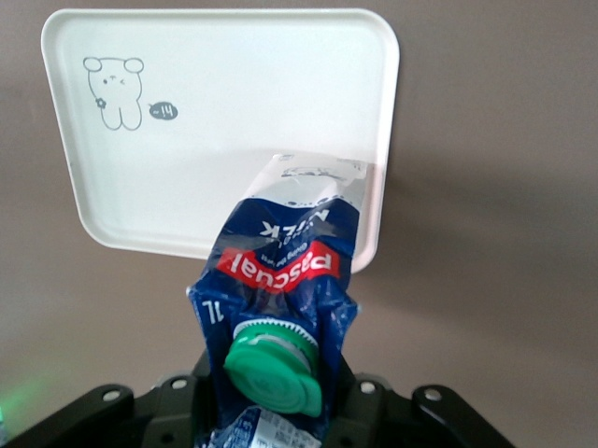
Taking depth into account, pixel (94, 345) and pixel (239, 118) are 14.2 inches apart.
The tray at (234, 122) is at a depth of 12.6 inches.
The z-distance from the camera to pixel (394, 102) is 11.4 inches.
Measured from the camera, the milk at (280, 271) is 5.6 inches away.
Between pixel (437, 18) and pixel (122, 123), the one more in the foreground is pixel (437, 18).
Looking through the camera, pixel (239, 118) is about 12.5 inches away.
